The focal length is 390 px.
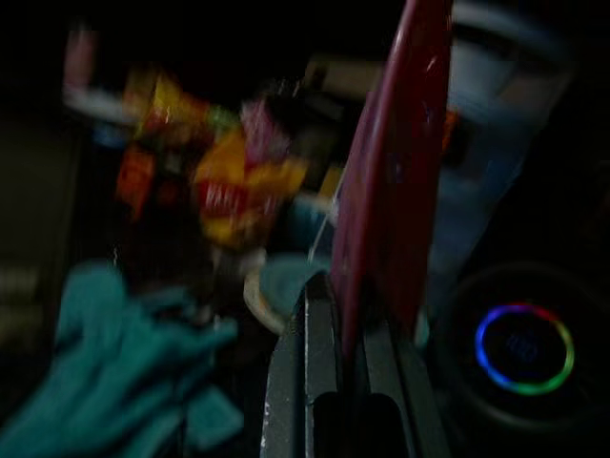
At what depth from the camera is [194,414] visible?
0.828 ft

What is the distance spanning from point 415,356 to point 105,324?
0.869ft

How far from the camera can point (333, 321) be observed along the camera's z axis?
0.263 feet

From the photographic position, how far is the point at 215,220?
0.529m

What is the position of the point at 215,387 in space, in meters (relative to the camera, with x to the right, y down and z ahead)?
(-0.064, 0.121, 0.284)

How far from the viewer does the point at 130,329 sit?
0.895 feet

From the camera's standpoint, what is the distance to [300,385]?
2.75 inches

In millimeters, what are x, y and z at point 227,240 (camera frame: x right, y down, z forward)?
(-104, 25, 532)

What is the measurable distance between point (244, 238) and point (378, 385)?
48.6 cm

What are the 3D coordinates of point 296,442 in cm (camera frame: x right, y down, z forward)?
(-0.1, 3.7, 6.4)

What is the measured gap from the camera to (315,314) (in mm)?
81

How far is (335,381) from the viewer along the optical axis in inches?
2.70

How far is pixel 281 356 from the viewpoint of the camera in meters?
0.075

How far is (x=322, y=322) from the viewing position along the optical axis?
0.262 ft

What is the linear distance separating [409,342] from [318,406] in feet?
0.073

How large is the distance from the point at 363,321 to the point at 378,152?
0.035 meters
